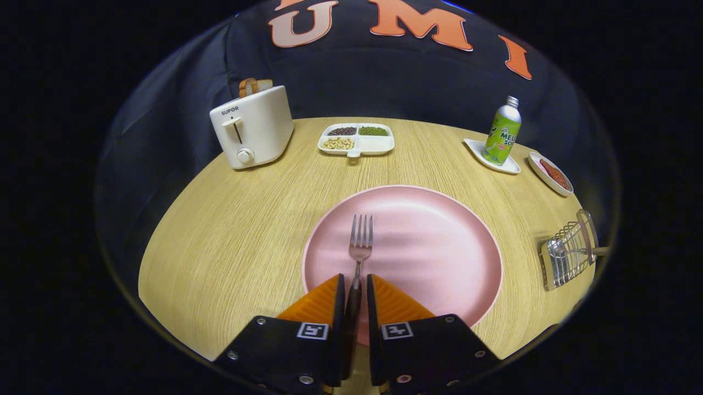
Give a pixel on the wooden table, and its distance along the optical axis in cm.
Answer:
(236, 230), 20.1 cm

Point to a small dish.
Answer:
(551, 173)

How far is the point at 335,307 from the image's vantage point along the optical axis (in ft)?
0.305

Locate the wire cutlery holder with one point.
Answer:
(572, 252)

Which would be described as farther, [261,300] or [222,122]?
[222,122]

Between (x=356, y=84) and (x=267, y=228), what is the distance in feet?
1.947

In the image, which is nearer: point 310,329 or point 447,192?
point 310,329

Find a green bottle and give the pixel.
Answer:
(502,131)

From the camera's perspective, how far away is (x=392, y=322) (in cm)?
7.5

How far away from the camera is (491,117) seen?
446 mm

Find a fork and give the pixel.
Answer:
(360, 244)

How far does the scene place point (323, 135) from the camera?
0.360m

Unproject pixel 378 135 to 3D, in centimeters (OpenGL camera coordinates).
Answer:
(4.8, 17.3, -36.2)

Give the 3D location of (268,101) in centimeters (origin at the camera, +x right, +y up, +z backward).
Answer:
(-14.9, 20.3, -23.0)

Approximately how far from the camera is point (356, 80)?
18.62 inches

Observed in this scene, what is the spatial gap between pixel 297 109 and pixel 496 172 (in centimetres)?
72.2

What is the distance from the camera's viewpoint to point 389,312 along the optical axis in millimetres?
85

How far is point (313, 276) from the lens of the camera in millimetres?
147

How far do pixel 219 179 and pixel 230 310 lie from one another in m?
0.294

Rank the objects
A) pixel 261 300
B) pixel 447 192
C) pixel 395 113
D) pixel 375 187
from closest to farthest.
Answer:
1. pixel 261 300
2. pixel 375 187
3. pixel 447 192
4. pixel 395 113

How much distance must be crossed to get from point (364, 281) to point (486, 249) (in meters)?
0.139

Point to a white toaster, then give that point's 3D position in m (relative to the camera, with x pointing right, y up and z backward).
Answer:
(252, 129), at (-0.175, 0.147, -0.243)

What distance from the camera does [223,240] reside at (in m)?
0.188
